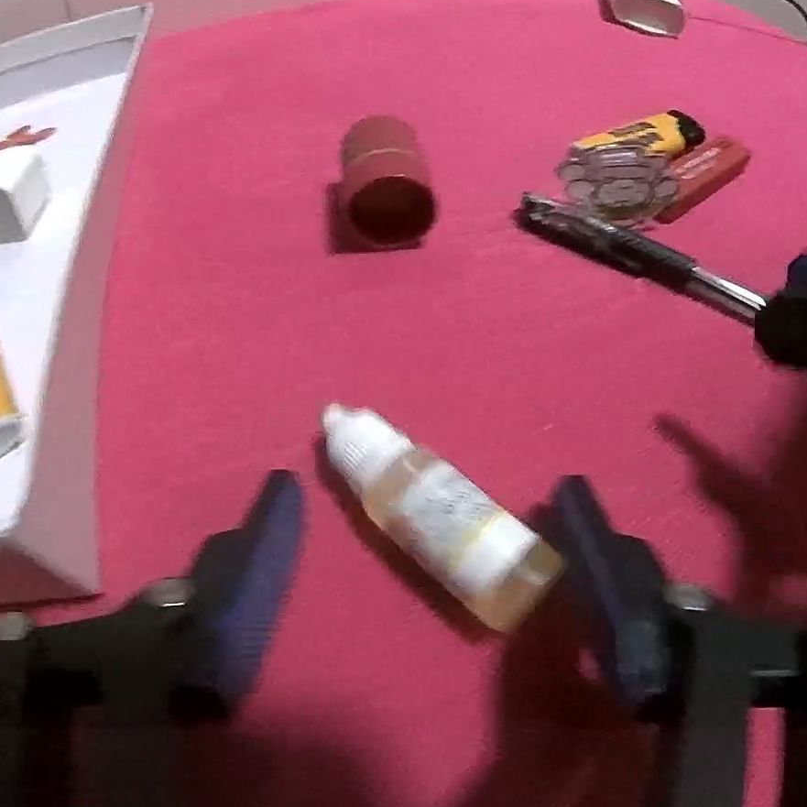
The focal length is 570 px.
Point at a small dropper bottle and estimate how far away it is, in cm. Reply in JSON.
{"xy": [490, 561], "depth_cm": 10.1}
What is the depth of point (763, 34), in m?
0.407
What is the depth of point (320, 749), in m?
0.093
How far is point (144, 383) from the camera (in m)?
0.145
